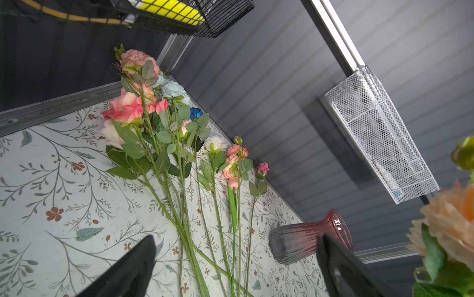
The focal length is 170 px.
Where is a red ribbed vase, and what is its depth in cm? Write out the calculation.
Location: (302, 241)
Endpoints: (269, 246), (347, 228)
Apparent size = √((347 - 269)² + (246 - 228)²) = 80 px
Actual size ≈ 23.1 cm
Depth = focal length · actual size / apparent size = 170 · 23.1 / 80 = 49.1 cm
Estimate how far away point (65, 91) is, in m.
0.35
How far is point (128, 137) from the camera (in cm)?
32.5
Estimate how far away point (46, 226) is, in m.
0.23
